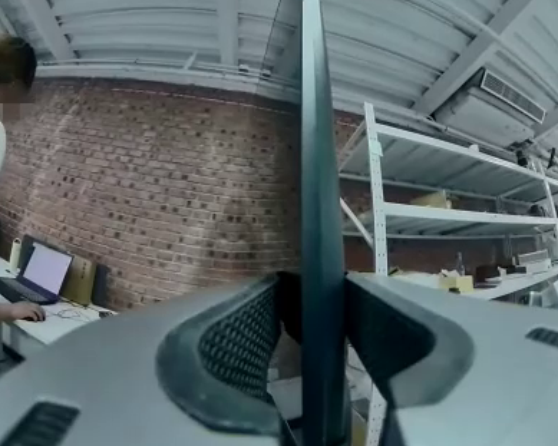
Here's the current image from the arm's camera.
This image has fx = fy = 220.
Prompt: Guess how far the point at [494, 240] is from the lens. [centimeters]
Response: ~161.5 cm

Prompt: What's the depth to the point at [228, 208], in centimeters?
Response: ~145.1 cm

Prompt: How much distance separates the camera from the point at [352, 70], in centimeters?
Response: ~159.7 cm

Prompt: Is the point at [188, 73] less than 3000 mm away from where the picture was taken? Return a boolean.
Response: True

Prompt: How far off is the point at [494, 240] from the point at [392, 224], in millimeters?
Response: ~1596 mm

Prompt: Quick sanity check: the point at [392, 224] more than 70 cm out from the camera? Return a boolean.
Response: True

